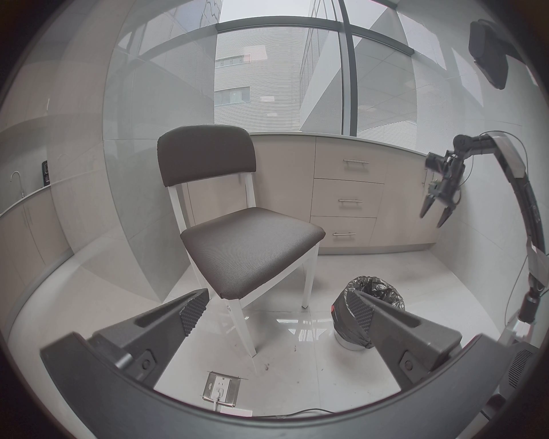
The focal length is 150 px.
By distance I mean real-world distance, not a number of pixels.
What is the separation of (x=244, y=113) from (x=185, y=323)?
59.29 inches

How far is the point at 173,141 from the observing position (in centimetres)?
38.2

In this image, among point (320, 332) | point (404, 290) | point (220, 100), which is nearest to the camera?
point (320, 332)

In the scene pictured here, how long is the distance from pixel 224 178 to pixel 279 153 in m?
0.34

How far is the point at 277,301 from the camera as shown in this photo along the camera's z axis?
0.71 m

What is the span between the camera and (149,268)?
0.56m

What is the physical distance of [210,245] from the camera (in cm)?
38.2

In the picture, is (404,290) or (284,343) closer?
(284,343)

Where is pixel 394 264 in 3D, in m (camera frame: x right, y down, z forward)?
(0.902, 0.333, 0.905)

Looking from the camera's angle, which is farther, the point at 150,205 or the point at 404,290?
the point at 404,290

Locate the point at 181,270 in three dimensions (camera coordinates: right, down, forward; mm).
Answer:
(-596, 320, 818)

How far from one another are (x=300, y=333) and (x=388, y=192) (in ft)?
3.02

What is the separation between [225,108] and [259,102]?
323 millimetres

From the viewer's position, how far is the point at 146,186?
538 millimetres

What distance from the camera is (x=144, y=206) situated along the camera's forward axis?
1.760 ft

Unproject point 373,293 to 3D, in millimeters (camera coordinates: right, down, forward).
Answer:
(387, 289, 480)

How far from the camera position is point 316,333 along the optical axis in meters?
0.54

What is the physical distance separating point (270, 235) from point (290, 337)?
47.2 cm

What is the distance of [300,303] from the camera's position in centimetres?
68.9

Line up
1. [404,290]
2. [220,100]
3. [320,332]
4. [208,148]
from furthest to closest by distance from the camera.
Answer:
[220,100]
[404,290]
[320,332]
[208,148]

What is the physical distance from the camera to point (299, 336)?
1.738 feet

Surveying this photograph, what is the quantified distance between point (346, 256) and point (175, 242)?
3.846ft

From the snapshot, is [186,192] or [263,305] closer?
[263,305]
